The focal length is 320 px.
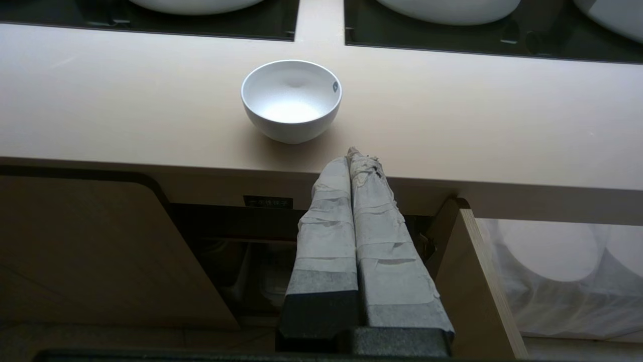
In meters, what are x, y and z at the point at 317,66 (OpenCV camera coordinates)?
(-0.008, -0.146, 0.405)

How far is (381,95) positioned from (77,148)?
1.312ft

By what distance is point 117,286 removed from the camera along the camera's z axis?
790 mm

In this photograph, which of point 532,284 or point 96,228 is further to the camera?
point 532,284

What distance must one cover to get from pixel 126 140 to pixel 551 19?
795 millimetres

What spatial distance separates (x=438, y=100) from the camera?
0.471 metres

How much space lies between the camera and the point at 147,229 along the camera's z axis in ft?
1.710

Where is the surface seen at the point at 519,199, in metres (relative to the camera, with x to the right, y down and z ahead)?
(0.264, 0.024, 0.434)

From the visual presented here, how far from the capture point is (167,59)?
1.603ft

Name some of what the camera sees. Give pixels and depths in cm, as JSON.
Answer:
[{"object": "open cabinet", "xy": [221, 236], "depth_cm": 82.4}, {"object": "bench", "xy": [151, 100], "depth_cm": 43.6}, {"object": "dish", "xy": [291, 100], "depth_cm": 42.3}]

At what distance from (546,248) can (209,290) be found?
88.6cm

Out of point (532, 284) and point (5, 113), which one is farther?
point (532, 284)

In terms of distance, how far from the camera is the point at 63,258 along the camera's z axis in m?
0.637

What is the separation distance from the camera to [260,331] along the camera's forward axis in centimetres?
123.4

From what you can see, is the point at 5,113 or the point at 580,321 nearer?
the point at 5,113

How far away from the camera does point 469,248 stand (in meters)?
0.401

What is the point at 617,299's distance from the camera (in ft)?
2.729

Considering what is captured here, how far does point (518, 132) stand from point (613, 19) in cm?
42.0
